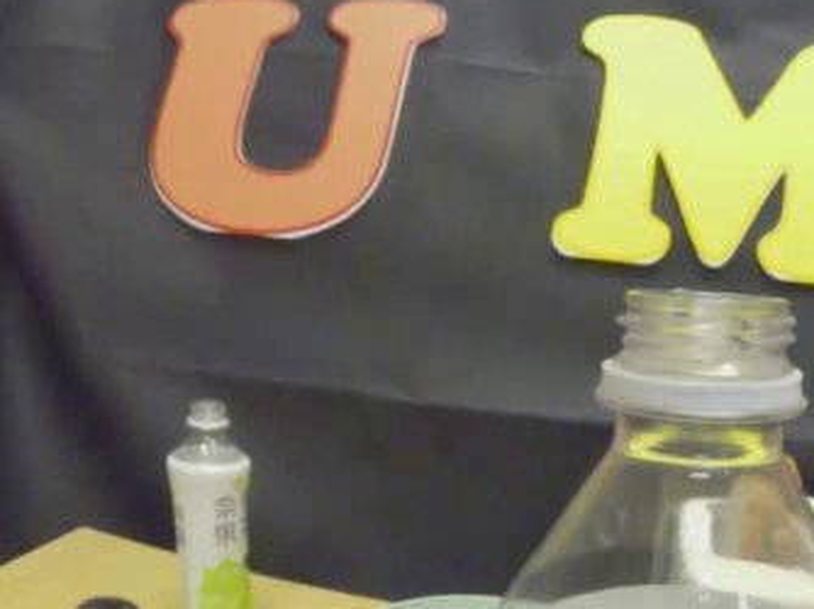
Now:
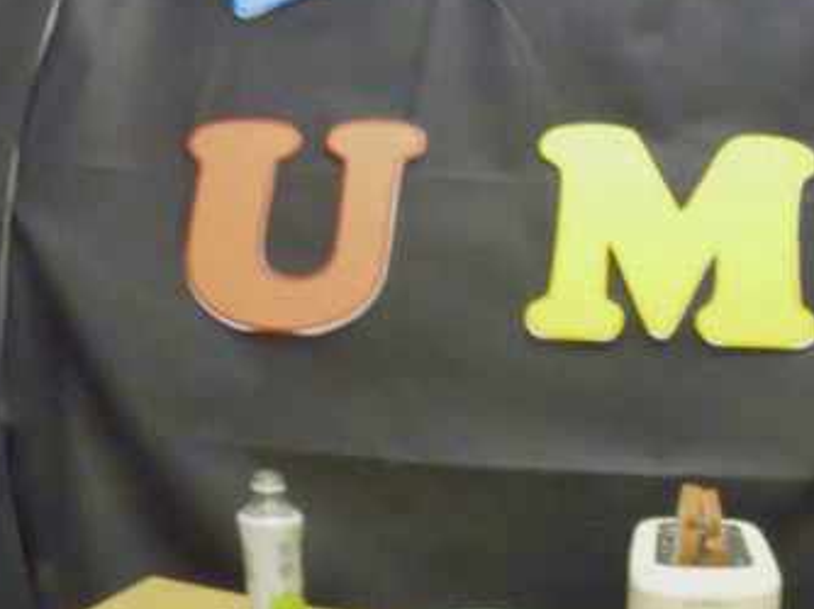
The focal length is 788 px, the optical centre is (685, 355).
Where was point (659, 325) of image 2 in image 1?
[712, 249]
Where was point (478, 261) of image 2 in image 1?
[499, 163]
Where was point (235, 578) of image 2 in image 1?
[167, 539]
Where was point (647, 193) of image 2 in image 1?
[706, 97]
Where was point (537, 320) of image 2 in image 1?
[566, 234]
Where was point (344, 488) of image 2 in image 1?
[315, 430]
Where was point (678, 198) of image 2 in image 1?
[744, 105]
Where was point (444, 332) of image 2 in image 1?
[451, 244]
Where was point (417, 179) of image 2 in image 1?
[433, 64]
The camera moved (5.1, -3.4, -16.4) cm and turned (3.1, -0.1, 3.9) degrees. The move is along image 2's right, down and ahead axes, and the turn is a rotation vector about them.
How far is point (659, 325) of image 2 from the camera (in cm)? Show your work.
Same point in image 1: (712, 249)
Lens distortion: too large to triangulate
Depth by eye: about 91.8 cm
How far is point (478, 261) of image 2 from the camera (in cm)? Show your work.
Same point in image 1: (499, 163)
Lens distortion: too large to triangulate
Depth by eye: about 89.7 cm
